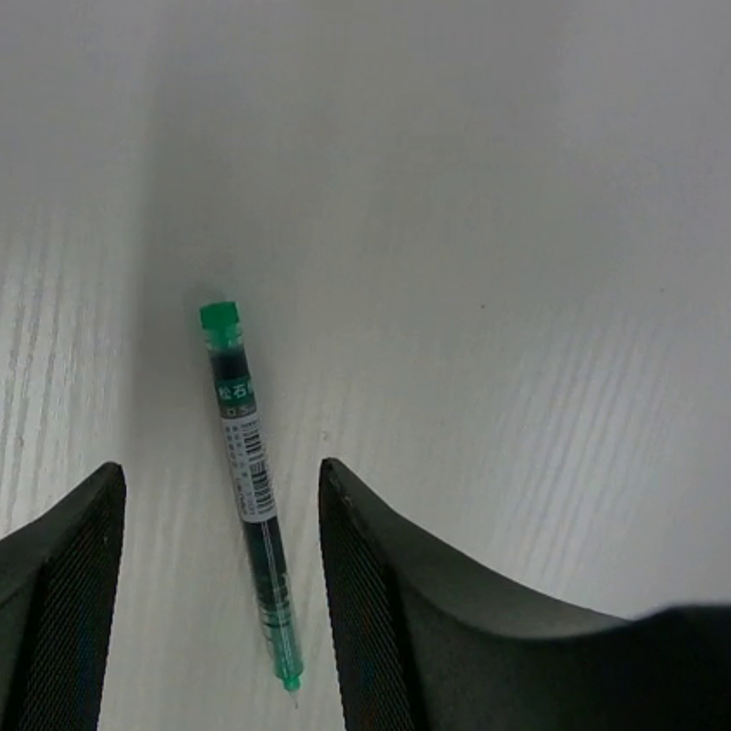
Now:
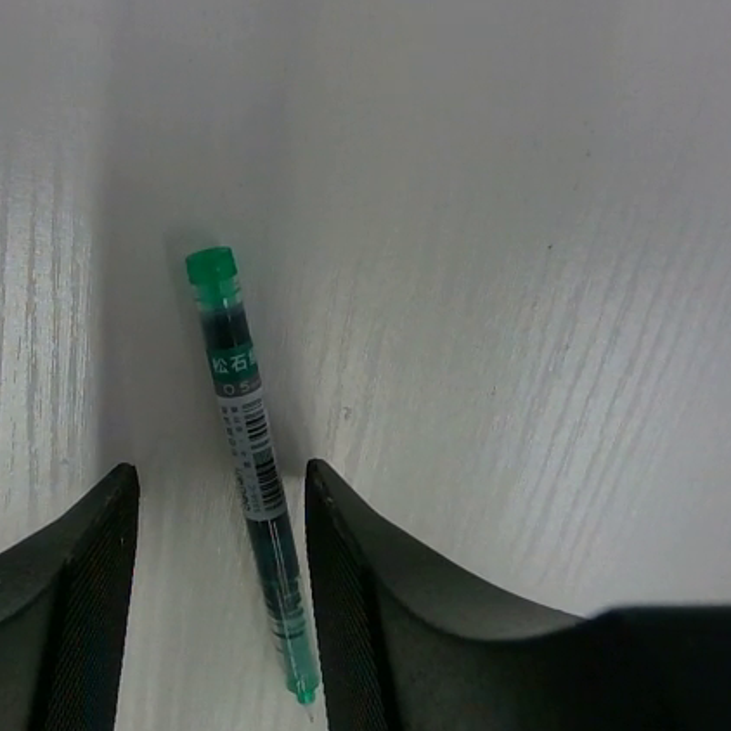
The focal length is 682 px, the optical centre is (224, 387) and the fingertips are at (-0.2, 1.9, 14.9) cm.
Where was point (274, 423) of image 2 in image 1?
[267, 441]
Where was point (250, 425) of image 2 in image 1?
[247, 441]
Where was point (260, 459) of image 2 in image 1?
[255, 470]
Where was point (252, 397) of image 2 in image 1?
[249, 419]
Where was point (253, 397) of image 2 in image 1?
[250, 419]
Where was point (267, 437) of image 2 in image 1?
[261, 452]
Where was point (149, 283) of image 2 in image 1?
[171, 327]
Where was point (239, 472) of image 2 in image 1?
[238, 480]
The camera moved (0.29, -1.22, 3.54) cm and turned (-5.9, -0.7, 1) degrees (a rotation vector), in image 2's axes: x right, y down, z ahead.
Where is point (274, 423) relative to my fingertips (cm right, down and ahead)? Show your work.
Same point in image 1: (267, 441)
Lens distortion: small
With the camera's turn undone = (267, 441) rotated by (5.9, 0.7, -1) degrees = (276, 370)
Parallax in y = 370 - 423 = -53 px
Pixels from centre = 370 - 387 = -17 px
Depth = (focal length * move down - pixels from centre * move ahead) / parallax = (682 * (-1.22) - (-17) * 3.54) / (-53) = (-832.04 - (-60.18)) / (-53) = -771.86 / (-53) = 14.6 cm
Right of the camera = (x - centre x) * depth / focal length = (274 - 224) * 14.6 / 682 = 1.1 cm
Down from the camera = (y - centre y) * depth / focal length = (423 - 387) * 14.6 / 682 = 0.8 cm
Offset = (right, down, depth) - fingertips = (1.1, 0.8, 14.6) - (-0.2, 1.9, 14.9) = (1.3, -1.1, -0.3) cm
Between the fingers? maybe
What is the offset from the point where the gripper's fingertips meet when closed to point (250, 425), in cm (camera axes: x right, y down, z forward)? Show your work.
Same point in image 1: (247, 441)
Lens distortion: small
With the camera's turn undone = (247, 441) rotated by (5.9, 0.7, -1) degrees = (256, 370)
Parallax in y = 370 - 425 = -55 px
Pixels from centre = 370 - 387 = -17 px
Depth = (focal length * move down - pixels from centre * move ahead) / parallax = (682 * (-1.22) - (-17) * 3.54) / (-55) = (-832.04 - (-60.18)) / (-55) = -771.86 / (-55) = 14.0 cm
Right of the camera = (x - centre x) * depth / focal length = (250 - 224) * 14.0 / 682 = 0.5 cm
Down from the camera = (y - centre y) * depth / focal length = (425 - 387) * 14.0 / 682 = 0.8 cm
Offset = (right, down, depth) - fingertips = (0.5, 0.8, 14.0) - (-0.2, 1.9, 14.9) = (0.7, -1.1, -0.9) cm
Between the fingers? maybe
